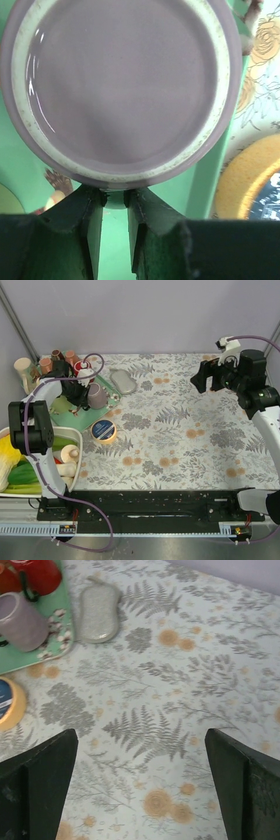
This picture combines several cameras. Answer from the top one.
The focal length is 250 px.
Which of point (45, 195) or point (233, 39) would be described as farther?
point (45, 195)

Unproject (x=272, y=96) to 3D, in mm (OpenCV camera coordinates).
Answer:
(99, -33, 198)

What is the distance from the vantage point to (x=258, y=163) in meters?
0.183

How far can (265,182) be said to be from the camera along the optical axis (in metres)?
0.174

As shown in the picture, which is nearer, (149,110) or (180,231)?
(180,231)

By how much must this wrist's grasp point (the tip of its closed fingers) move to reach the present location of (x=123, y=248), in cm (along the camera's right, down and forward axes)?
(0.1, 7.2, 6.2)

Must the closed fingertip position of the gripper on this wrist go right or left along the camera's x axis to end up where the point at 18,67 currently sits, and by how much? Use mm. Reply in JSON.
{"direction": "left", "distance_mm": 23}

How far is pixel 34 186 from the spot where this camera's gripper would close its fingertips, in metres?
0.073

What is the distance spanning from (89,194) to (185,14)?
2.86 inches

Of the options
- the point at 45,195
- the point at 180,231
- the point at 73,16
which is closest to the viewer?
the point at 180,231

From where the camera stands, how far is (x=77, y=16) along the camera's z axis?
0.075 m

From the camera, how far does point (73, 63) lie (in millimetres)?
79

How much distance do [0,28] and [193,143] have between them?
140mm

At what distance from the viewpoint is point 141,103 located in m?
0.085

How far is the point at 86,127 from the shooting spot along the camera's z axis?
0.279 ft

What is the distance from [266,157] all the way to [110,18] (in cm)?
15.1

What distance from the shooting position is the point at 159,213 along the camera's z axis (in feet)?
0.271

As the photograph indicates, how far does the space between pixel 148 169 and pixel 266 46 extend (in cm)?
15.0

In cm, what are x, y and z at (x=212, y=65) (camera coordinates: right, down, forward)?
(2.3, -2.4, 8.2)

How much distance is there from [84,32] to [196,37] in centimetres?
3.5

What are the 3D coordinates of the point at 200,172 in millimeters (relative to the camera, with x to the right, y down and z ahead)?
(46, 25, 196)

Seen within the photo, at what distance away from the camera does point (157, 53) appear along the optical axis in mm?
80

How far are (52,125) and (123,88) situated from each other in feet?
0.089

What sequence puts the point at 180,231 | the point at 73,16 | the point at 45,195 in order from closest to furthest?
the point at 180,231 → the point at 73,16 → the point at 45,195

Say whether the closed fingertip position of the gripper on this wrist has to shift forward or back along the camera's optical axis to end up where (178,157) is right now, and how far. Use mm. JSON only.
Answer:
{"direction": "back", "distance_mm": 58}

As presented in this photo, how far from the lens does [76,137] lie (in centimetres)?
8.6
